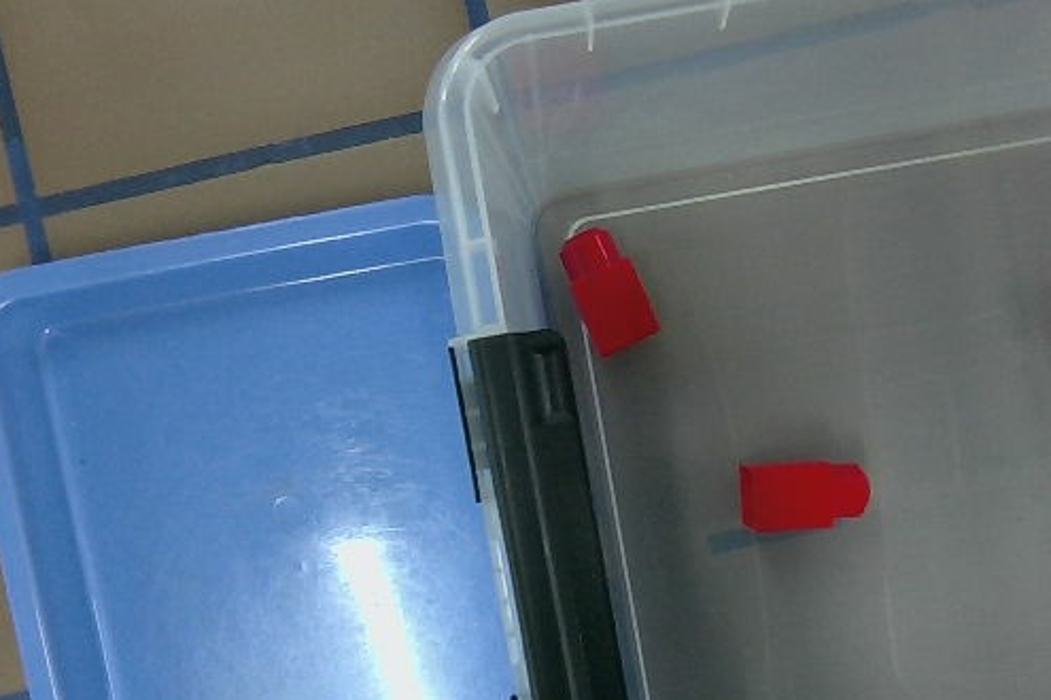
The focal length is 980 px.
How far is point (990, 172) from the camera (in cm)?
48.6
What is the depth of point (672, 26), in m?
0.33
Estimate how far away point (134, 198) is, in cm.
48.9
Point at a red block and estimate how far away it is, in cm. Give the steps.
Position in the image: (612, 302)
Edge pixels: (578, 233), (633, 343)
Apparent size = sqrt((633 - 578)**2 + (343 - 233)**2) = 123 px
Physical size ~ 5.8 cm
Distance = focal length * physical size / apparent size = 980 * 5.8 / 123 = 46.2 cm
